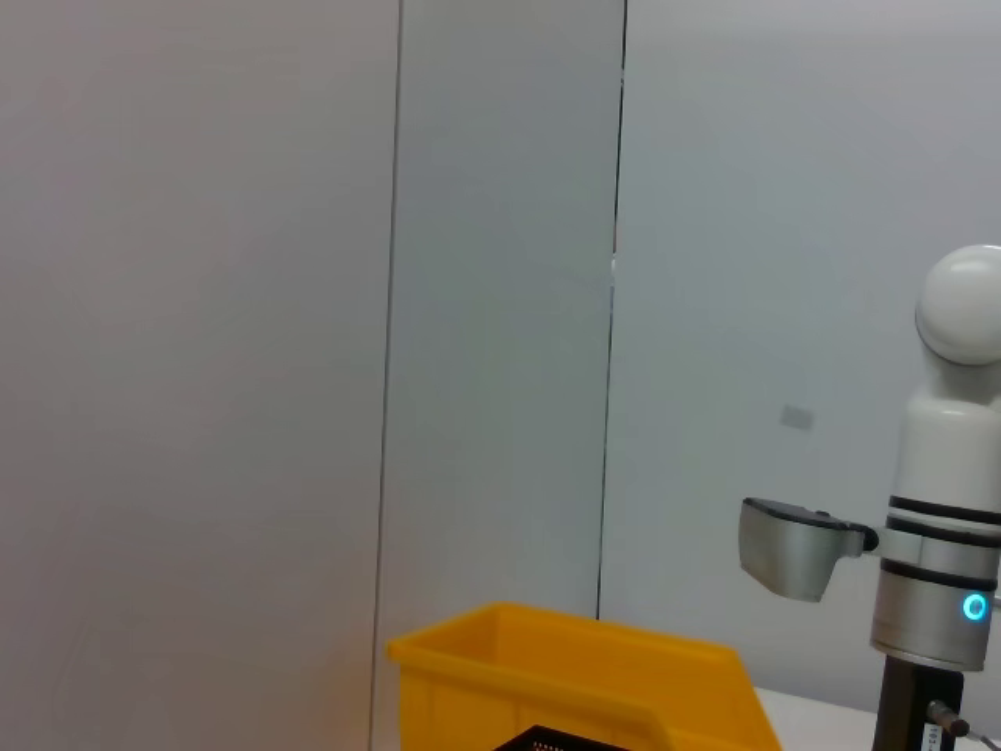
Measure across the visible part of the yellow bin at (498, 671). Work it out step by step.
Actual span ≈ 22.2 cm
Edge pixels: (402, 677), (746, 677)
Span in pixels = 746 − 402 = 344 px
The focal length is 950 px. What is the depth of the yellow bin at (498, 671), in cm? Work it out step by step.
Depth = focal length × actual span ÷ span in pixels = 950 × 22.2 ÷ 344 = 61.3 cm
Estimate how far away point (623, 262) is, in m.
1.053
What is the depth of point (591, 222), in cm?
99.2
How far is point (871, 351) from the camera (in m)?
0.933
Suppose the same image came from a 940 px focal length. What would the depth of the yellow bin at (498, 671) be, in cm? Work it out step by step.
Depth = focal length × actual span ÷ span in pixels = 940 × 22.2 ÷ 344 = 60.7 cm
